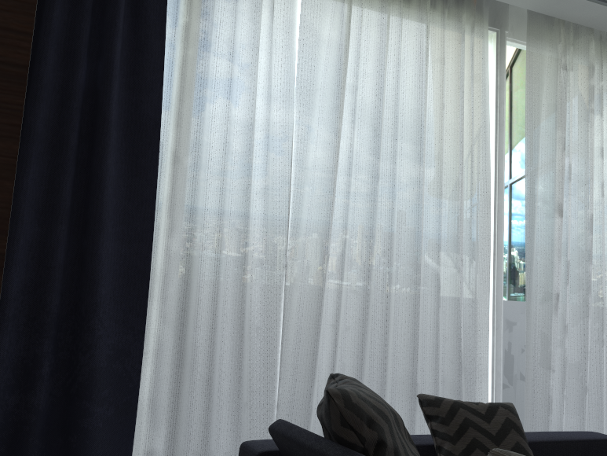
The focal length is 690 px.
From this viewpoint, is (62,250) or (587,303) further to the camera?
(587,303)

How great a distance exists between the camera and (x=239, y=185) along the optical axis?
2953mm

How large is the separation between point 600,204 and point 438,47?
1.25 m

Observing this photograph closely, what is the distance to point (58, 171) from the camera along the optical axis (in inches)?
101

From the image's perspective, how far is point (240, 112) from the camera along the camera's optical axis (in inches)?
118

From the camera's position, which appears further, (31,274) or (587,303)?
(587,303)

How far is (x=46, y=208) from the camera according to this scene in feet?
8.39

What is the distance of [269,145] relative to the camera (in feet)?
9.88

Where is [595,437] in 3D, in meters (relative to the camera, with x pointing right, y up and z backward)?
(1.18, -0.84, -2.85)

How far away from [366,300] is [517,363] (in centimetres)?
111

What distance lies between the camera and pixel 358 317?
3135mm

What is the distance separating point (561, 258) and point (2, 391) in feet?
8.89

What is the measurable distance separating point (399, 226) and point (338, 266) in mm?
405

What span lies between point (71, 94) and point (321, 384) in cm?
160

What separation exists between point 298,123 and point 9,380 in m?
1.56

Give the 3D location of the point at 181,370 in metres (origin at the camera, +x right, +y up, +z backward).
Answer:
(-0.48, -0.56, -2.77)

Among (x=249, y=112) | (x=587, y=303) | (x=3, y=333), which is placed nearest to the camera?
(x=3, y=333)

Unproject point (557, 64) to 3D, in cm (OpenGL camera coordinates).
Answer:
(136, 88, -368)

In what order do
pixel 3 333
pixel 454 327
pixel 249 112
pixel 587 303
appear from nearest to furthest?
pixel 3 333
pixel 249 112
pixel 454 327
pixel 587 303

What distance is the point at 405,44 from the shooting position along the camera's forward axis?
3425mm

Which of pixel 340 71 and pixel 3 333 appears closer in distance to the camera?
pixel 3 333

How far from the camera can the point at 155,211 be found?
9.14ft

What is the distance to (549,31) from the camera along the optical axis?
3.74 m
